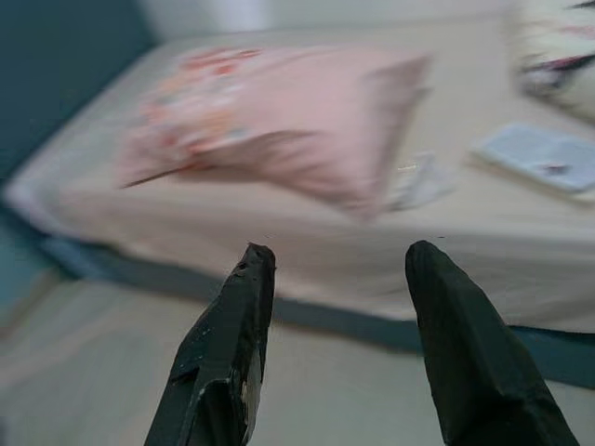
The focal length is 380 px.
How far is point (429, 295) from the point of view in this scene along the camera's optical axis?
0.290 feet

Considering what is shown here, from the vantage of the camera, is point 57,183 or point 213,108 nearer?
point 213,108

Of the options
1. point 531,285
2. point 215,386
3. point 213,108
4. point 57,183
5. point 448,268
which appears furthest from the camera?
point 57,183

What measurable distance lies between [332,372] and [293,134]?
57.5cm

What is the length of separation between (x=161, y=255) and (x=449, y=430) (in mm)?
934

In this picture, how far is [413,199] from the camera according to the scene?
648 mm

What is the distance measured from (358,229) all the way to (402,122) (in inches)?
11.63

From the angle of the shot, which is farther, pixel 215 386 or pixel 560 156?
pixel 560 156

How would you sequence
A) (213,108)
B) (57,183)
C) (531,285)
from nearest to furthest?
(531,285)
(213,108)
(57,183)

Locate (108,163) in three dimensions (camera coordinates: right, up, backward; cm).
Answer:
(-48.2, 15.2, -95.3)

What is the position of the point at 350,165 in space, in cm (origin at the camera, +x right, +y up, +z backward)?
(8.3, 9.3, -61.9)

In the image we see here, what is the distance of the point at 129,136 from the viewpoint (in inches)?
32.22

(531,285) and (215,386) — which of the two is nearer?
(215,386)

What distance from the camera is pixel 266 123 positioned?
670mm

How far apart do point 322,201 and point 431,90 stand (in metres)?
0.42

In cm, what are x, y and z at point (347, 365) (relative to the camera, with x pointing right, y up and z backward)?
(11.3, -34.0, -91.0)

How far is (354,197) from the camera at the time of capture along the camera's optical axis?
2.051ft

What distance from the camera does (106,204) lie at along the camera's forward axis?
0.89 m

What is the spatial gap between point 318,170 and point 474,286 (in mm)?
571

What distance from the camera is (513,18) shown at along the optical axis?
957 mm

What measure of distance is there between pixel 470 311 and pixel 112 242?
1.03m

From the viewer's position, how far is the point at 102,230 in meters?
0.95

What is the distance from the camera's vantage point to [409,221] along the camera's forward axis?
0.62 meters
